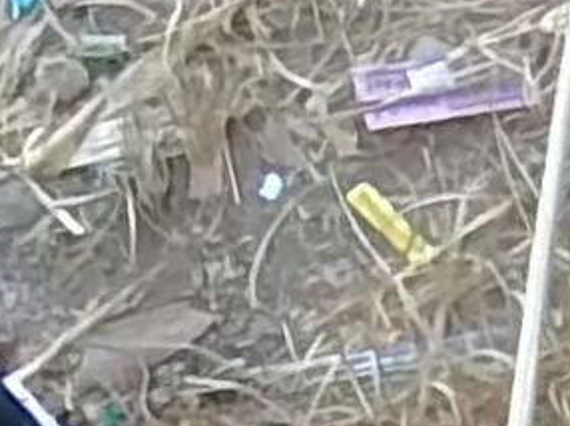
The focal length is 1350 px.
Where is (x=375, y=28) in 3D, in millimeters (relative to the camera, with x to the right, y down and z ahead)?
(63, -129, 945)

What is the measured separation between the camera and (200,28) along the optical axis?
91.5 cm

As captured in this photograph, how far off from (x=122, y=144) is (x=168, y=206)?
54mm

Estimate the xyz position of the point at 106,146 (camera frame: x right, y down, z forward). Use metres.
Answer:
(-0.120, -0.045, 0.923)

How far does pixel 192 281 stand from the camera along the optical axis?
2.911 ft

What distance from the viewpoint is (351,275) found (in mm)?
886

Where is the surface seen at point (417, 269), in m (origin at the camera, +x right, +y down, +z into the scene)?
(0.087, 0.037, 0.885)

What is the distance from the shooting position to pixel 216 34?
919mm

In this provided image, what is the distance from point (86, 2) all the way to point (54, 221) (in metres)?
0.164

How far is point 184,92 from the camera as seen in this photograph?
88.2cm

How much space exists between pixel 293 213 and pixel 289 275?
0.045 metres

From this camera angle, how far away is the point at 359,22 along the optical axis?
3.103 ft

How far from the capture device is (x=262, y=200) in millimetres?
912

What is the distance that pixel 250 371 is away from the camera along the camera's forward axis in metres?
0.850

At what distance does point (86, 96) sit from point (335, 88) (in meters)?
0.171

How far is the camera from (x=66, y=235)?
0.909 m

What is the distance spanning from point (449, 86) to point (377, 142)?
62 mm

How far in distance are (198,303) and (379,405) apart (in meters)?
0.144
